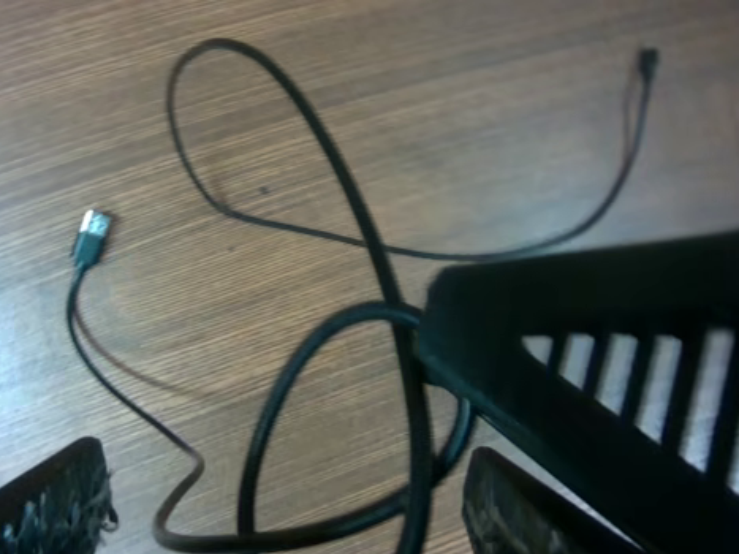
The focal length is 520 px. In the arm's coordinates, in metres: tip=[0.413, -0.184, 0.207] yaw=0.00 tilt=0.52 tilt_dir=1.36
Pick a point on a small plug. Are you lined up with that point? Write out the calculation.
Small plug: pixel (94, 230)
Spot straight below the gripper: (249, 359)
Error right in the picture ≈ -0.090 m
Error up in the picture ≈ 0.074 m
Picture right, in the arm's axes = (cos(yaw), sin(yaw)) = (cos(0.00), sin(0.00)) = (1.000, 0.000)
Picture up, in the arm's axes = (-sin(yaw), cos(yaw)) = (0.000, 1.000)
Move = error right × picture right + error up × picture up = -0.090 × (1.000, 0.000) + 0.074 × (0.000, 1.000) = (-0.090, 0.074) m
Goal = tip + move = (0.413, -0.184) + (-0.090, 0.074) = (0.323, -0.110) m
Distance to move = √((-0.090)² + 0.074²) = 0.117 m
Lined up (within 0.02 m)? 0.117 ≥ 0.02, so no
